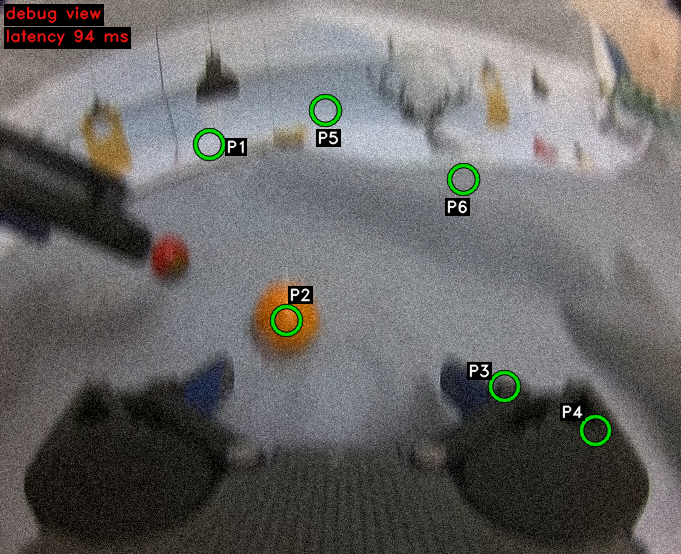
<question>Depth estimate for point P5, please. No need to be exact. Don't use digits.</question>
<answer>Fifteen inches.</answer>
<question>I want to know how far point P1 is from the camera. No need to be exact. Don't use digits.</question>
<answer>Fourteen inches.</answer>
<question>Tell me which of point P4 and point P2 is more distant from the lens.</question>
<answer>Point P2.</answer>
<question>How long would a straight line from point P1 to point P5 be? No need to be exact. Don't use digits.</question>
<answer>Six inches.</answer>
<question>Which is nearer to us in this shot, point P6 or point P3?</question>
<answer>Point P3.</answer>
